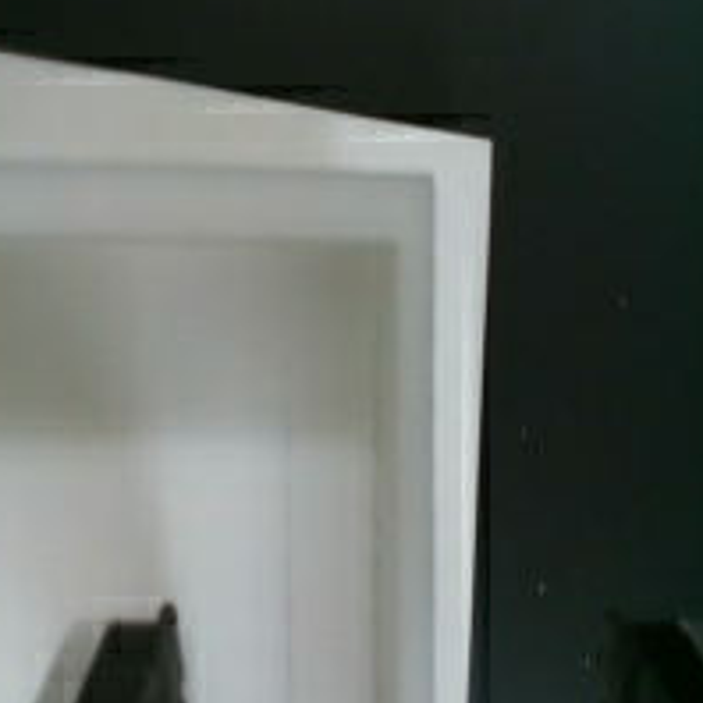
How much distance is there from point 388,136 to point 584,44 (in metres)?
0.08

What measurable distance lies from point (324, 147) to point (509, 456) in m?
0.09

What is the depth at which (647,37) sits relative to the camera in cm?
18.6

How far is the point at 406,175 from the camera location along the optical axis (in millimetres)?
151

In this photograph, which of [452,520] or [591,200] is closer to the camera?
[452,520]

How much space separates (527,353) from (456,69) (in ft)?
0.19

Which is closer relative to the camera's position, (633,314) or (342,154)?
(342,154)

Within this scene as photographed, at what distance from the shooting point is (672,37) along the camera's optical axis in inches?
7.35

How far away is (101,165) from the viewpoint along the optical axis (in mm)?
146

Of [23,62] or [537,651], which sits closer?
[23,62]

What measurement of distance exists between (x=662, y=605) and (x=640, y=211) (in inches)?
2.98

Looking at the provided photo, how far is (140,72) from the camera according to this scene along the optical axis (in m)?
0.17

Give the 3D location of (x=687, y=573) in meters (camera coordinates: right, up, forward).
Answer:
(0.115, -0.043, 0.191)

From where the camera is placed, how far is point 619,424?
7.41 inches

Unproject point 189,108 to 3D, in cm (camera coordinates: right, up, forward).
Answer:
(-4.2, 3.6, 14.8)

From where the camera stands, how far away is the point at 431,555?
0.474 feet

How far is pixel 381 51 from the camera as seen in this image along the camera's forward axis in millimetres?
179

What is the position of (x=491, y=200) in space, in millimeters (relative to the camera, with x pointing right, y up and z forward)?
(46, 28, 183)

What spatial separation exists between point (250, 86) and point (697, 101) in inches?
5.81

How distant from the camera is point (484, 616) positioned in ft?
0.61

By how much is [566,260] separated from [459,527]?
7.0cm
